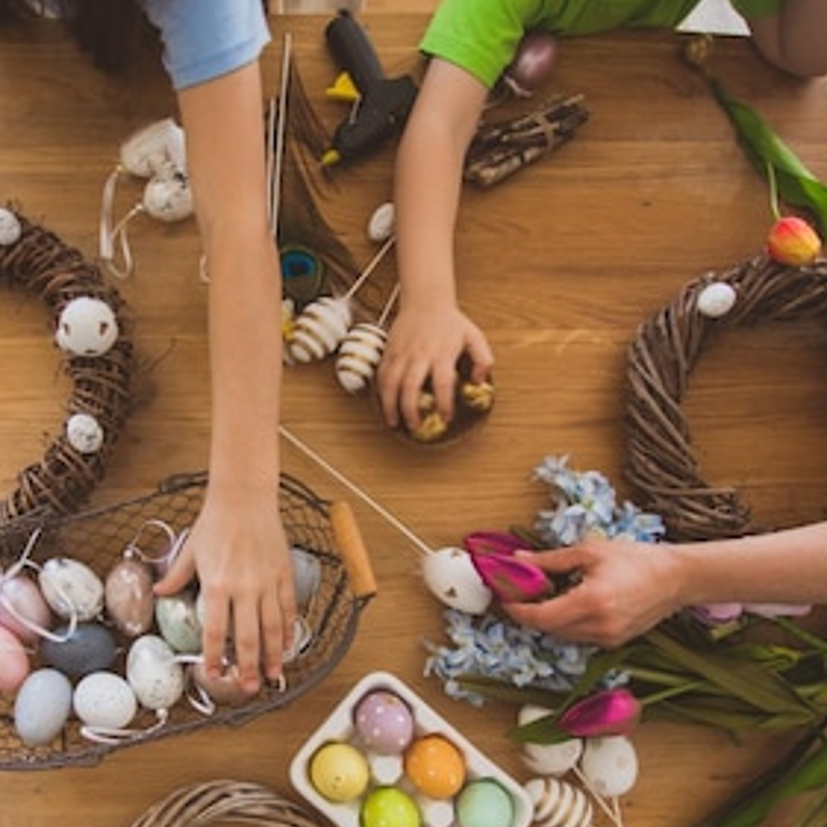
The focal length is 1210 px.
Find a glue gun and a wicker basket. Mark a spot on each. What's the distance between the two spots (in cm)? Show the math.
Glue gun: pixel (372, 92), depth ≈ 101.1 cm
Wicker basket: pixel (101, 545), depth ≈ 94.8 cm
Difference in the image plane ≈ 43.6 cm
Depth difference = 101.1 − 94.8 = 6.3 cm
Distance = √(difference in the image plane² + depth difference²) = √(43.6² + 6.3²) = 44.1 cm
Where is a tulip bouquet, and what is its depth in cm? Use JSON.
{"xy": [704, 690], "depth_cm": 92.2}
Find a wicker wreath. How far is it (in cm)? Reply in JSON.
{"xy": [36, 481], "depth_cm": 91.1}
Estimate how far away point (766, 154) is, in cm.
102.4
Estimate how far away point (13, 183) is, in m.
1.015
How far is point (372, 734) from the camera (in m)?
0.888
